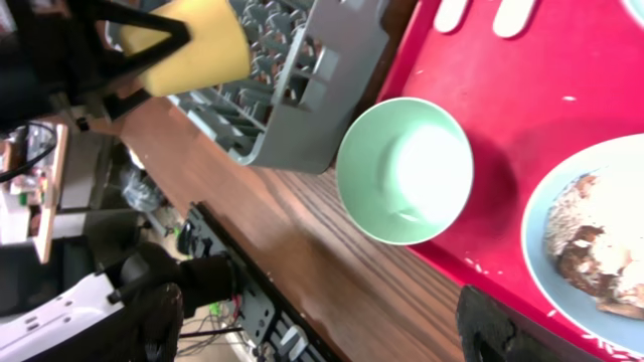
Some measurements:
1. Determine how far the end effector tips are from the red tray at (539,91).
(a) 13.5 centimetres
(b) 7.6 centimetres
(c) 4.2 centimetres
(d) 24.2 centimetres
(d)
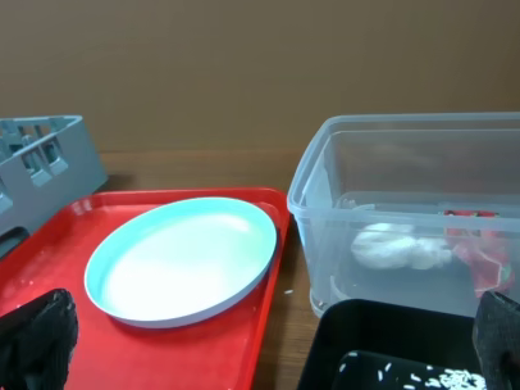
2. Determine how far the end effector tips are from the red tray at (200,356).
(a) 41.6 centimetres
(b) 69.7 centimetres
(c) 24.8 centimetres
(c)
